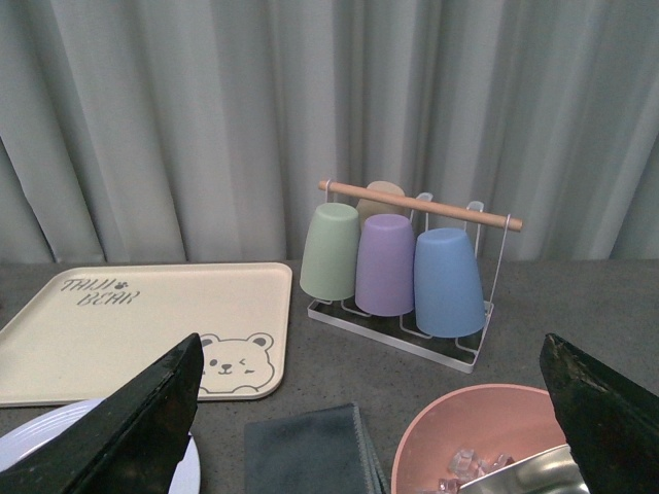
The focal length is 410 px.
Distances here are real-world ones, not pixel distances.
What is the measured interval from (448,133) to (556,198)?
0.210 metres

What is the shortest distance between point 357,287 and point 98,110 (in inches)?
17.00

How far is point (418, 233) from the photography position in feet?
1.713

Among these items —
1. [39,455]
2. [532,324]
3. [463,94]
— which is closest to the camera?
[39,455]

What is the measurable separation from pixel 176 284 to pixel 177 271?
3.9cm

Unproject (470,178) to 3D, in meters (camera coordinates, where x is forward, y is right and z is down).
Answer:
(0.646, 0.220, -0.116)

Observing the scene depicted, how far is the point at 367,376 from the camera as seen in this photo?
48.1 centimetres

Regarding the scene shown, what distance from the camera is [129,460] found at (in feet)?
0.230

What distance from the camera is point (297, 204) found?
0.694m

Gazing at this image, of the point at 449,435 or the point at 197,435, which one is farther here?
the point at 197,435

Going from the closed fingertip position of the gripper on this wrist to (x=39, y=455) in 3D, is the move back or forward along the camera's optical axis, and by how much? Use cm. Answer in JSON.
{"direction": "back", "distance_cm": 3.7}

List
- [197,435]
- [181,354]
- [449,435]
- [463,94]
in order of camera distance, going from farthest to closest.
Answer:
1. [463,94]
2. [197,435]
3. [449,435]
4. [181,354]

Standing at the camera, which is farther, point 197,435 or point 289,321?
point 289,321

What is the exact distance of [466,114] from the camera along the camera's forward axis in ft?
1.986

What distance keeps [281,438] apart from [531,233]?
530 millimetres

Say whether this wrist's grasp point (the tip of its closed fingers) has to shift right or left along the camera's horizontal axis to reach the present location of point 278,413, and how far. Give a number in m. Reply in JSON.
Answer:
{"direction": "left", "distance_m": 0.063}

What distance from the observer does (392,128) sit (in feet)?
2.043

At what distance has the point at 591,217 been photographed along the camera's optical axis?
68.9cm

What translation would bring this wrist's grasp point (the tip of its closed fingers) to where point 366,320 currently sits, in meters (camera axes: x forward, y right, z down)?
(0.454, 0.040, 0.070)

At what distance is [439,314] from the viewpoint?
44.1 centimetres

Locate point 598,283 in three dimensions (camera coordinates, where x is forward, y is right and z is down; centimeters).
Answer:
(64.4, 42.5, 5.0)

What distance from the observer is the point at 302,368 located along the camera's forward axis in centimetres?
49.3

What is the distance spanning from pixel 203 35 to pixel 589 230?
26.68 inches

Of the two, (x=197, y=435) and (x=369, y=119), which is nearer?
(x=197, y=435)

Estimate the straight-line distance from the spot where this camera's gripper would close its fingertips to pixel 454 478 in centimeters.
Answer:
31.0

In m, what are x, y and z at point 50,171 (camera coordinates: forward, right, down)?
(0.620, -0.426, -0.123)

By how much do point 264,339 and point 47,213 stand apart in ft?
1.409
